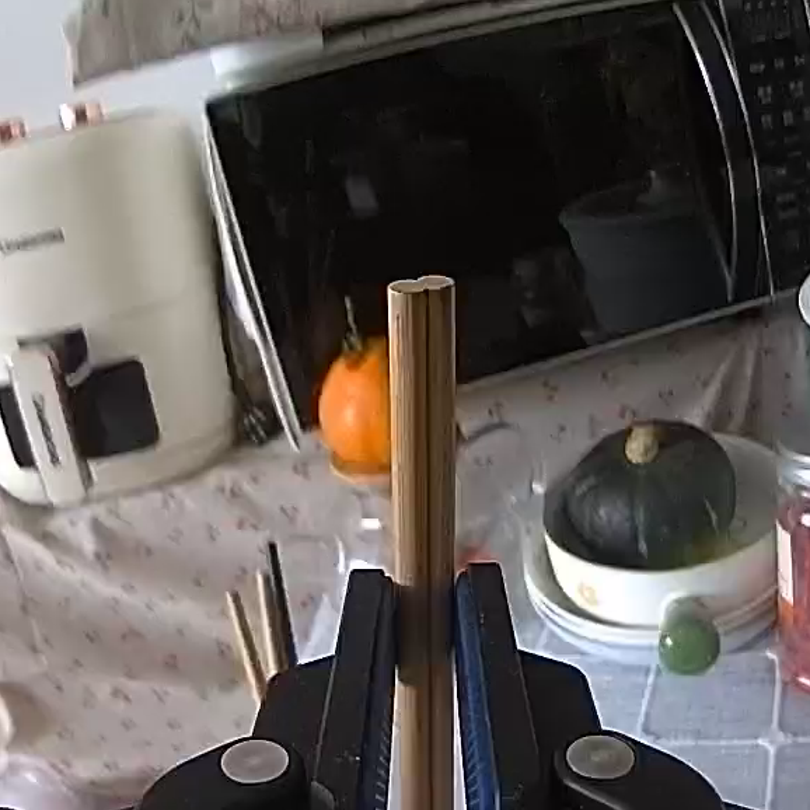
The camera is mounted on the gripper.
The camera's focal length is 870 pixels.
### Suppose the length of the green squash minus the length of the microwave located at (x=614, y=160) came out above zero. Must something have gone wrong?
yes

### In normalised coordinates running from -1 at the right edge to +1 at the left edge, is the green squash's horizontal coordinate negative or positive?
negative

### Would a sleeve tailored to the microwave located at (x=614, y=160) be too loose on the green squash?
yes

### Splitting the image down the middle and listing items per half, on which half's list, right or left, does the green squash not appear?
left

